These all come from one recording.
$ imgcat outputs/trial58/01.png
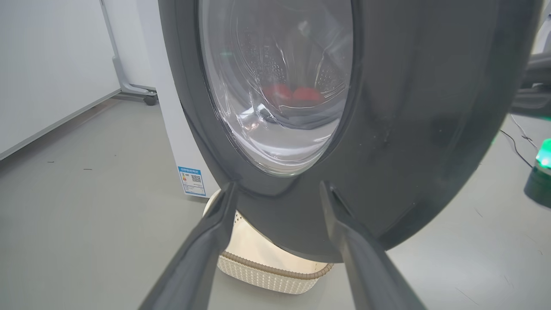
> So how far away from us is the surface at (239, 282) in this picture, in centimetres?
49.4
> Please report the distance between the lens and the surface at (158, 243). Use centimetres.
54.7
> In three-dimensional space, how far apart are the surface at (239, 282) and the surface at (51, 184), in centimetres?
70.5
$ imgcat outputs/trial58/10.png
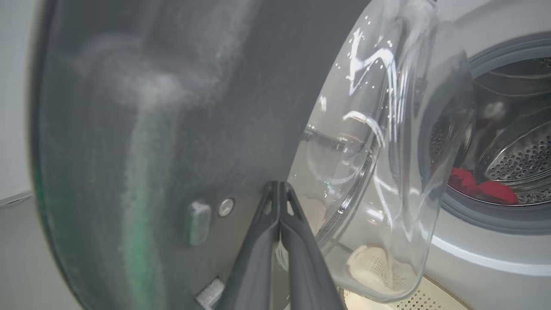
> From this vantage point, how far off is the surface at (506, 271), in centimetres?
38.9
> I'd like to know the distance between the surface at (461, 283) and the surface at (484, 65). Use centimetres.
44.9
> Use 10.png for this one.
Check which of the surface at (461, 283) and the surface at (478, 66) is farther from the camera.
surface at (461, 283)
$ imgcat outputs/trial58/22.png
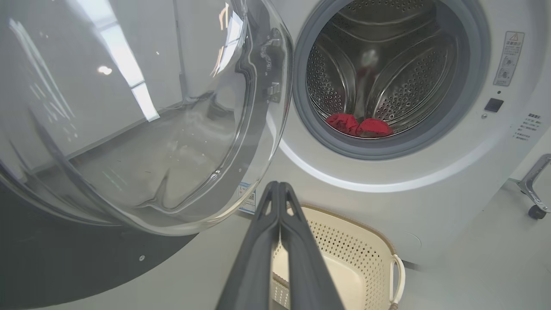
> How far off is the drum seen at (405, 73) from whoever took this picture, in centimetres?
59.6
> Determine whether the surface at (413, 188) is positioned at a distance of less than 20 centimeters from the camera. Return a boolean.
false
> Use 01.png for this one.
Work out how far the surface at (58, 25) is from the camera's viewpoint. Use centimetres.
72.0
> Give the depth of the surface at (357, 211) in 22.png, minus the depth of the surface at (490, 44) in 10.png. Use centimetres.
20.7
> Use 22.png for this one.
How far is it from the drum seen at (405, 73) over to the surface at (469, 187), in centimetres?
35.7
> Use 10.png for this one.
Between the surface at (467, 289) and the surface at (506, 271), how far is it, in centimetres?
8.9
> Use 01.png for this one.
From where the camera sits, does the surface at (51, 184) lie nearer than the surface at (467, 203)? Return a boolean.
true
